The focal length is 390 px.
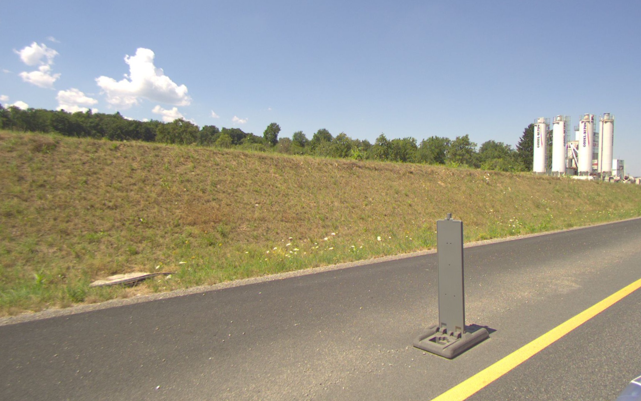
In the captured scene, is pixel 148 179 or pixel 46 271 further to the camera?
pixel 148 179

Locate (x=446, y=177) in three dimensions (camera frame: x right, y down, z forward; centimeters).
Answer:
(713, -127, 2166)

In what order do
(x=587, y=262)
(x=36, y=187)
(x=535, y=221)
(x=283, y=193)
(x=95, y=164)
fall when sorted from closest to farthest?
(x=587, y=262) < (x=36, y=187) < (x=95, y=164) < (x=283, y=193) < (x=535, y=221)

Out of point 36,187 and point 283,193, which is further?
point 283,193

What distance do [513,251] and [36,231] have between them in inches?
434

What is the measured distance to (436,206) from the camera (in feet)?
58.0

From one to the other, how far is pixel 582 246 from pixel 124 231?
1183 centimetres

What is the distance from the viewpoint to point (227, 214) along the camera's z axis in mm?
11288

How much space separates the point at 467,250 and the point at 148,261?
7664 millimetres

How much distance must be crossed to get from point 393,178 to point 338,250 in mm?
8699

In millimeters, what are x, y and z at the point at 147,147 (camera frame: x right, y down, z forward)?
(-5475, -1636, 12392)

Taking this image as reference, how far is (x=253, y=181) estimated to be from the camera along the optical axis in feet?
43.8

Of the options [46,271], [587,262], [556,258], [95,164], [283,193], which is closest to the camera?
[46,271]

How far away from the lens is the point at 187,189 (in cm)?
1151

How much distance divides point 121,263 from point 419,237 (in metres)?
9.50

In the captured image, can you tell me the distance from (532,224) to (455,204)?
14.4 feet

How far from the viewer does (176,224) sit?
10144 mm

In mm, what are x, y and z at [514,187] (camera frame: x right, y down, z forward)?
(12973, -827, 25389)

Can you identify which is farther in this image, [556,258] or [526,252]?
[526,252]

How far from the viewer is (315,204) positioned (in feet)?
45.1

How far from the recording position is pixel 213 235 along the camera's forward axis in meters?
10.2

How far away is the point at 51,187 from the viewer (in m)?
9.60

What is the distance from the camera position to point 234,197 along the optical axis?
1211cm
